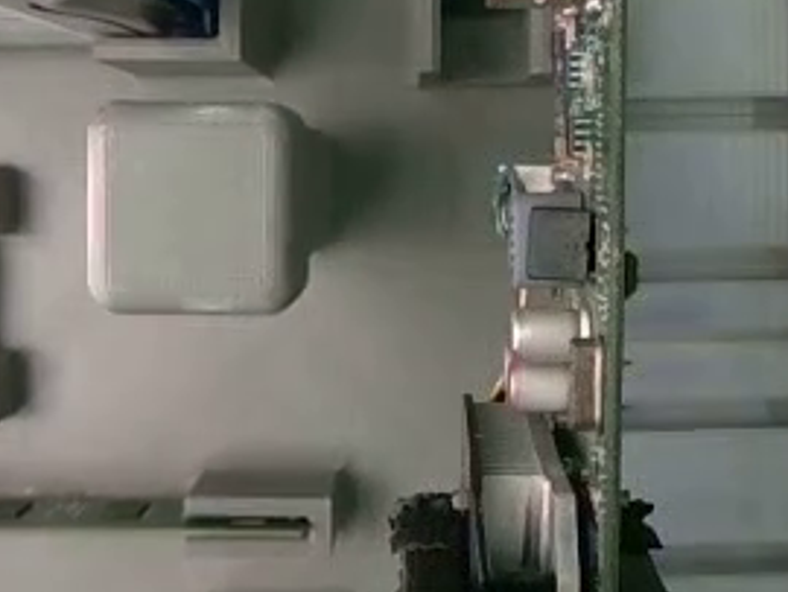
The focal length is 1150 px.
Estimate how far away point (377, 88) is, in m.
0.29
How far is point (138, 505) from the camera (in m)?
0.29
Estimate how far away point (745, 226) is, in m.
0.30
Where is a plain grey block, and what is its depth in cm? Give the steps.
Position in the image: (199, 182)
Edges: (89, 208), (304, 208)
Size in pixels = 304 - 89 = 215 px
Physical size: about 2.9 cm
Distance from the camera = focal length * physical size / size in pixels = 1150 * 2.9 / 215 = 15.5 cm
